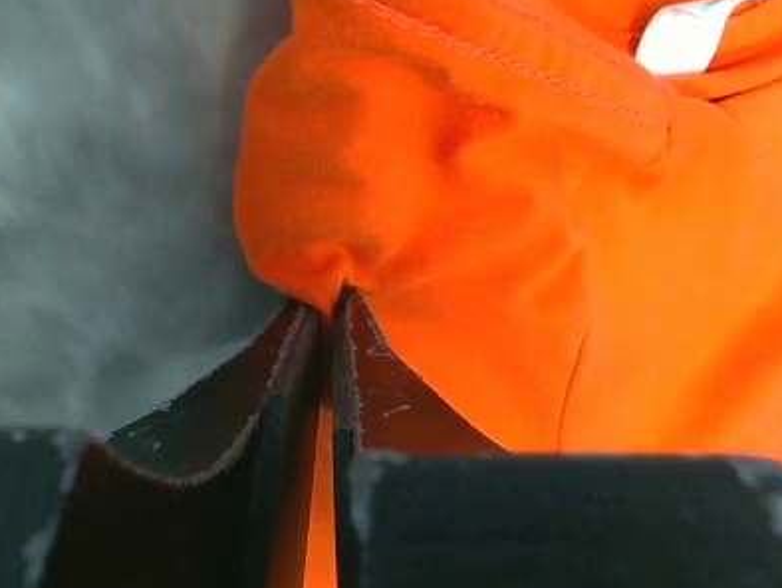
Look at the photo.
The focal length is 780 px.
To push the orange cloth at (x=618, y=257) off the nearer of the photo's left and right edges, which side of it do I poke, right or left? left
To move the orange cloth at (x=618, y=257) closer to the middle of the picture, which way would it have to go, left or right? left
